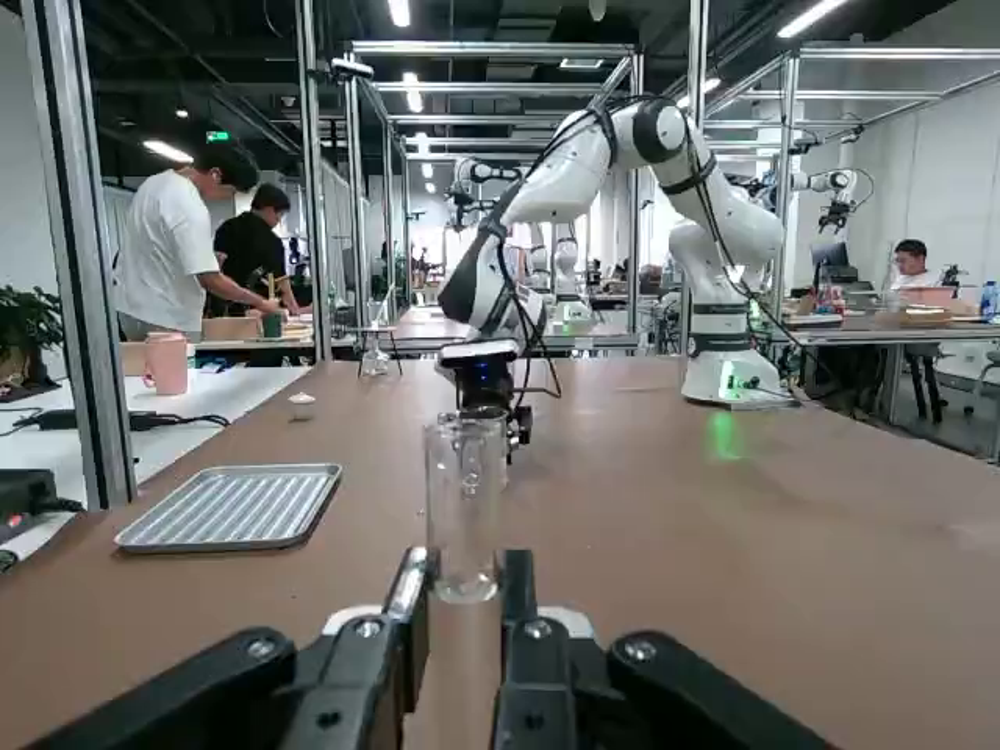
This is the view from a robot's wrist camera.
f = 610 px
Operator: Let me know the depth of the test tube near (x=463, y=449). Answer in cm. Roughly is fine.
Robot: Its depth is about 14 cm.
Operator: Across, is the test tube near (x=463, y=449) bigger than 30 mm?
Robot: no
